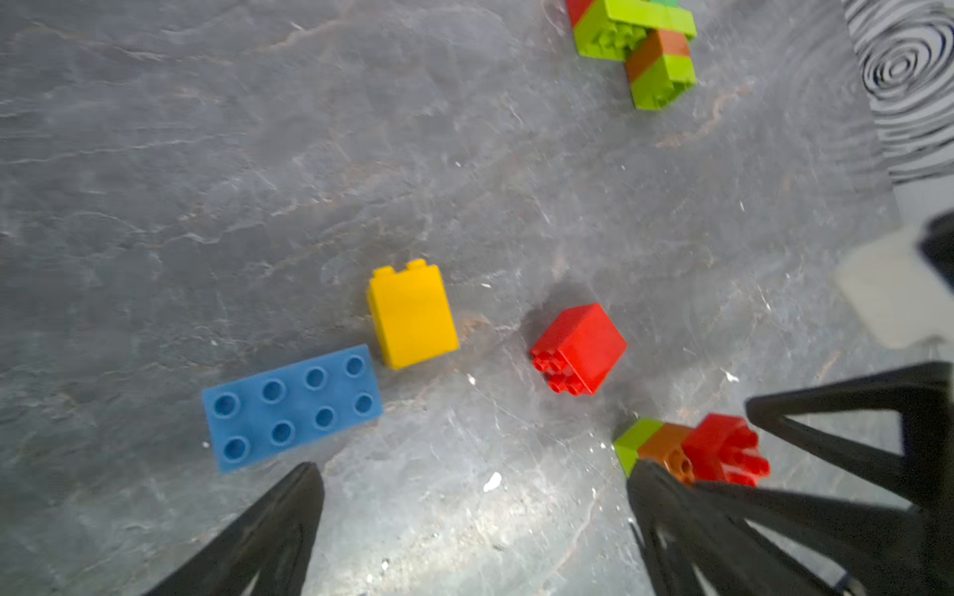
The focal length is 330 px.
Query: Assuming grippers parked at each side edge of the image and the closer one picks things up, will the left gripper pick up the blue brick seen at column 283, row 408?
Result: yes
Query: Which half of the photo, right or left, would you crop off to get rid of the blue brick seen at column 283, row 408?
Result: left
